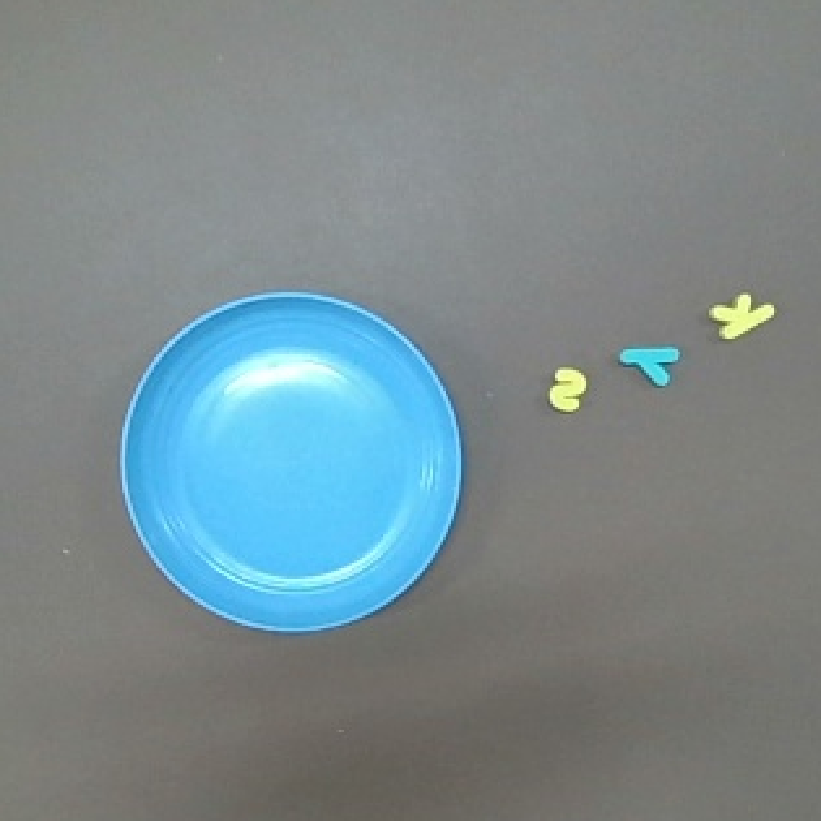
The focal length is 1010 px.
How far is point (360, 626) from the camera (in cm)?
62.6
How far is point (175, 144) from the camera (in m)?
0.584
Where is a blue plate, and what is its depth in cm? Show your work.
Position in the image: (288, 431)
Endpoints: (290, 293), (290, 632)
Apparent size = 632 − 293 = 339 px
Physical size ≈ 19.8 cm
Distance from the camera = focal length × physical size / apparent size = 1010 × 19.8 / 339 = 59.0 cm
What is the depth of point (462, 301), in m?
0.599
